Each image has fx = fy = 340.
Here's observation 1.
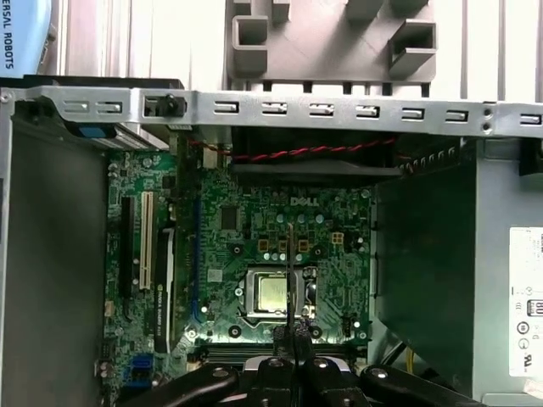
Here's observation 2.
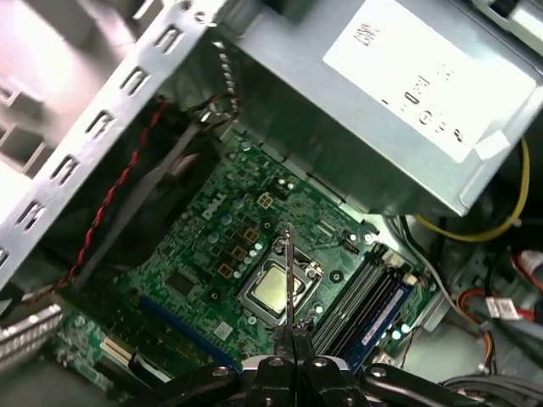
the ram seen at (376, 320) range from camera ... 276 mm.
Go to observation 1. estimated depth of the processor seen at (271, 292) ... 305 mm.
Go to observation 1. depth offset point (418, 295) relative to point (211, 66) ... -95 mm.
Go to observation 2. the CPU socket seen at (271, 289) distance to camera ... 283 mm.
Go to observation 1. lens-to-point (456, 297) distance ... 189 mm.
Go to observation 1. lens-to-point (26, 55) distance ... 280 mm.
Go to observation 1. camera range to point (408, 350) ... 295 mm.
